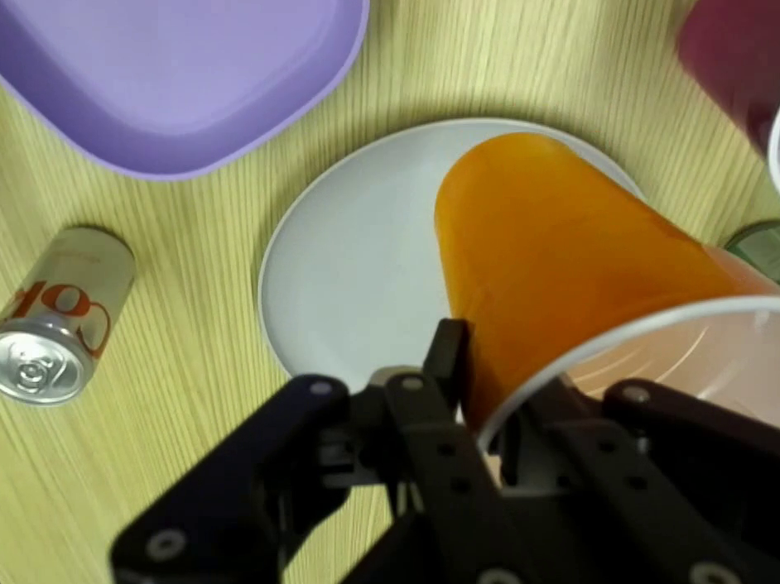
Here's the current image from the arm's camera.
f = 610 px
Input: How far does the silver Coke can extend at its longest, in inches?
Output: It's about 4.4 in long.
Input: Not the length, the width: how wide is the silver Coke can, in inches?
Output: About 2.1 in.
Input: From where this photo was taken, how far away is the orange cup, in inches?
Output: 4.8 in, roughly.
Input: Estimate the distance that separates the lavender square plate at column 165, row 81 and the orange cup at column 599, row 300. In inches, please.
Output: My estimate is 11.2 in.
